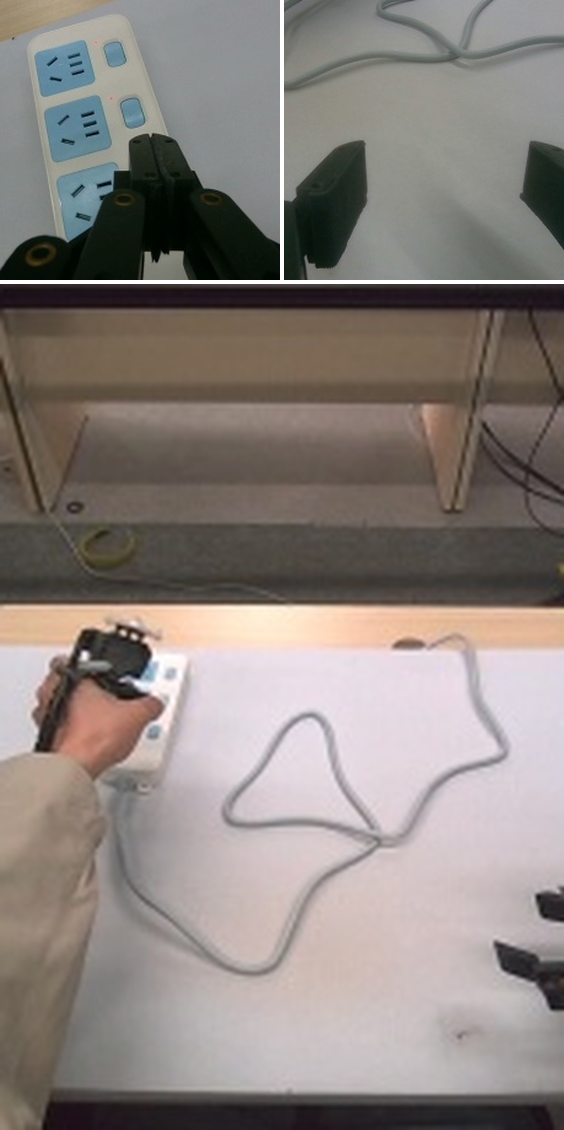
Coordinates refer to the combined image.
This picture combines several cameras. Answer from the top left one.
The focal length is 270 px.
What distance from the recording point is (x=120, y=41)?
16.9 centimetres

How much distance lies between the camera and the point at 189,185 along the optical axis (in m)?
0.080

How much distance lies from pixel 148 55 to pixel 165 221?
0.478 ft

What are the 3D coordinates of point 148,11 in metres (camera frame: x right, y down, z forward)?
(0.006, -0.102, 0.210)

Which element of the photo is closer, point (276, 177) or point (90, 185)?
point (90, 185)

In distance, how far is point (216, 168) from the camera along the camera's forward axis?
6.64 inches

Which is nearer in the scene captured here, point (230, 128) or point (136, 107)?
point (136, 107)

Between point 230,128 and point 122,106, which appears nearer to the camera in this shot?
point 122,106

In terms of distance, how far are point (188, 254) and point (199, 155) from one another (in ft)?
0.330

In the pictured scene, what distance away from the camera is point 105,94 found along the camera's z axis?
156 mm

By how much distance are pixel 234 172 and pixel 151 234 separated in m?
0.104

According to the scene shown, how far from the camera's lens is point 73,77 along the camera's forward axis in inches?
6.31

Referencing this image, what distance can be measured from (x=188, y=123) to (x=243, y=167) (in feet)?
0.145

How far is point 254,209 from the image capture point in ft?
0.525

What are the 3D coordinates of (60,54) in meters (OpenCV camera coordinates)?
(-0.050, -0.054, 0.166)

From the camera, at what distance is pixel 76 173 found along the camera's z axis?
0.142 m

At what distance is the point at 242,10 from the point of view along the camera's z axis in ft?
0.674
